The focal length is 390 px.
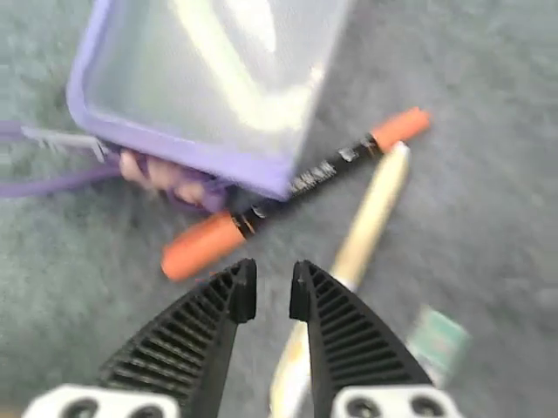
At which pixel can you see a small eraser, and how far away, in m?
[436,340], 0.162 m

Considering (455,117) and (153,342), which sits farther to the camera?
(455,117)

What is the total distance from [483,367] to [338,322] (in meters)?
0.110

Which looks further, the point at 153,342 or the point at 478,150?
the point at 478,150

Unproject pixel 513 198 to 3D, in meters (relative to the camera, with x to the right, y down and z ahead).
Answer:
(0.104, -0.005, 0.181)

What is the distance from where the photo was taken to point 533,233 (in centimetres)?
17.8

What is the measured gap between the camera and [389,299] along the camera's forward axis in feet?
0.593

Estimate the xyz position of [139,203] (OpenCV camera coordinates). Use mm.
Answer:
(-74, -3, 198)

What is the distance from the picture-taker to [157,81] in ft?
0.670

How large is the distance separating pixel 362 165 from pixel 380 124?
0.022 metres

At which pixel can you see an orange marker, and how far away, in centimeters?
(288, 196), 18.4 centimeters

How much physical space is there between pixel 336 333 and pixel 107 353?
0.464ft

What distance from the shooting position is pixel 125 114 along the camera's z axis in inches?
8.02

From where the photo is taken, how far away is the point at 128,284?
193 mm

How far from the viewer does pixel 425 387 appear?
78 millimetres

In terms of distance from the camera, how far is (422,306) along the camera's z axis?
7.04 inches

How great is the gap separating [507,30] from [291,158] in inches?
4.80

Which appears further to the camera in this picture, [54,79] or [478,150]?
[54,79]

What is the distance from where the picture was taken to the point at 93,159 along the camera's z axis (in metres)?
0.202

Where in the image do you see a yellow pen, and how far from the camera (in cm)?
[366, 218], 17.7 cm
